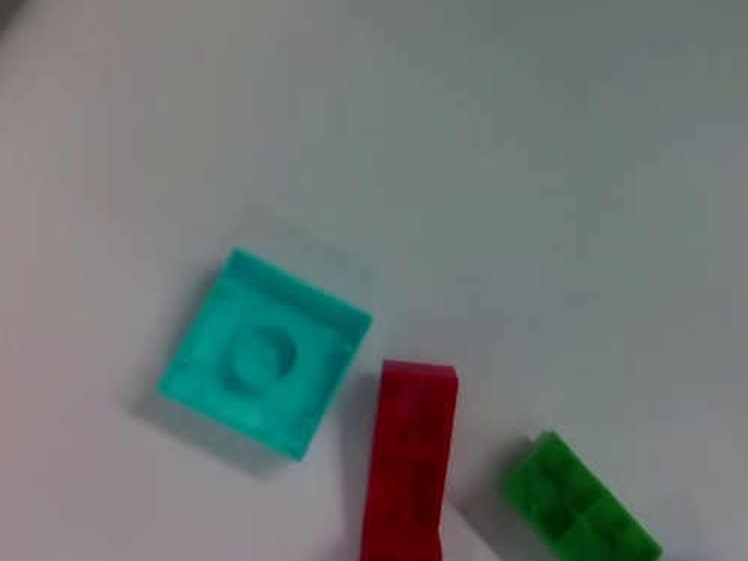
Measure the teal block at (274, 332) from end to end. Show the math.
Real size ≈ 3.0 cm
Edges: (228, 424), (300, 282)
Size in the image = √((300 - 228)² + (424 - 282)²) = 159 px
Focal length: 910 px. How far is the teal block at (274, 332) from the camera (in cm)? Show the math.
Depth = focal length × real size / size in the image = 910 × 3.0 / 159 = 17.2 cm
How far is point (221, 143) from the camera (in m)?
0.195
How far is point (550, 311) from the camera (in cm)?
19.7
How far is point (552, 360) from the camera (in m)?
0.196
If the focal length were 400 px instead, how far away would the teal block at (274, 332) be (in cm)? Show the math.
Depth = focal length × real size / size in the image = 400 × 3.0 / 159 = 7.5 cm
